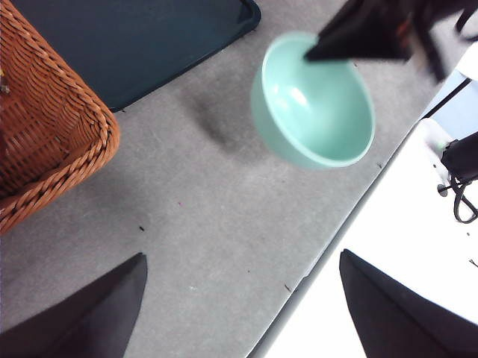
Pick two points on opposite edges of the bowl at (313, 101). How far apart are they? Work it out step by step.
Actual size ≈ 12.4 cm
Opposite edges: (259, 68), (369, 147)
Apparent size = √((369 − 259)² + (147 − 68)²) = 135 px
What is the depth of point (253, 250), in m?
0.35
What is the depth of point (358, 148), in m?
0.32
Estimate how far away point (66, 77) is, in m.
0.27
